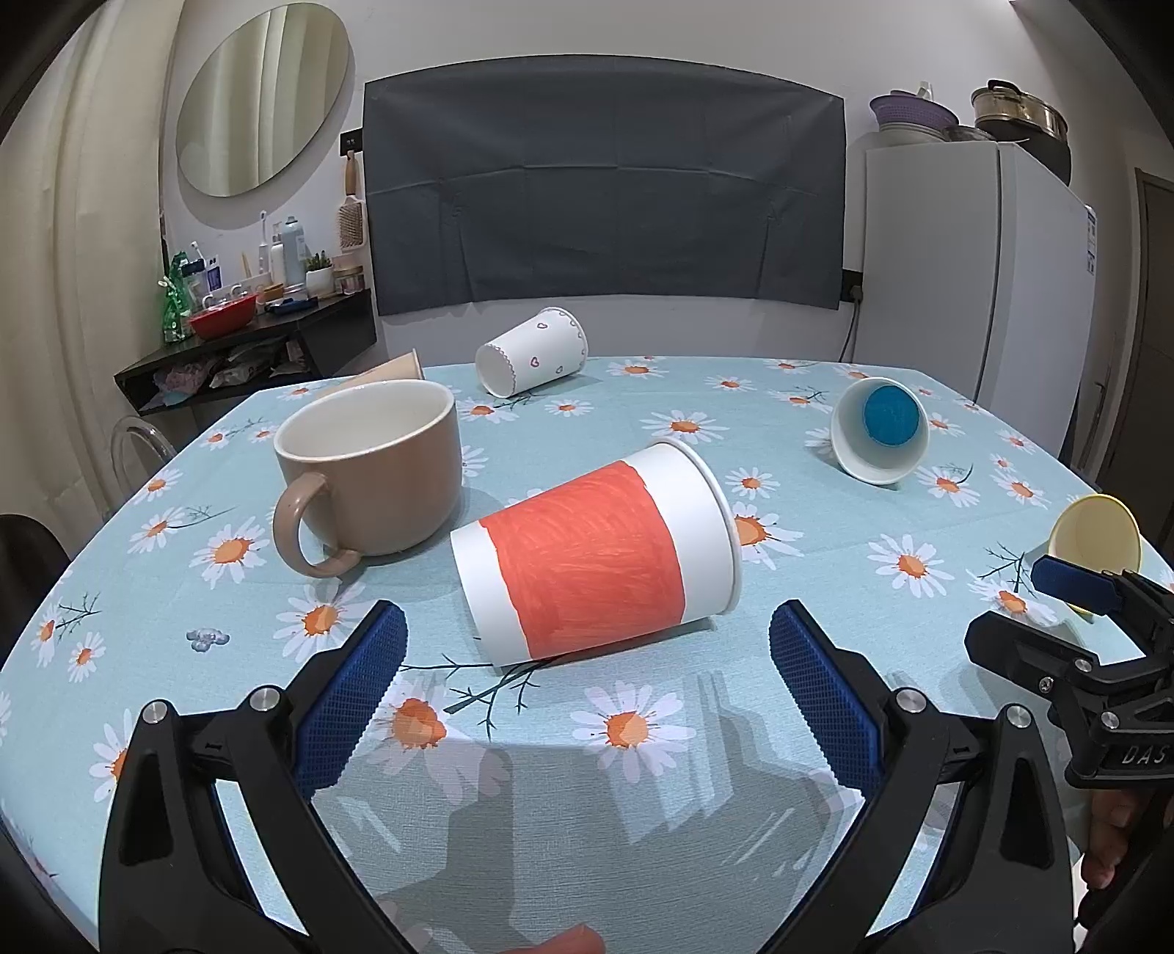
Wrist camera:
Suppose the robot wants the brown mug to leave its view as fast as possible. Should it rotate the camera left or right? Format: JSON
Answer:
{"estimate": "right"}
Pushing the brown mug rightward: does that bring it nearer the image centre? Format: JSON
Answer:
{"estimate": "yes"}
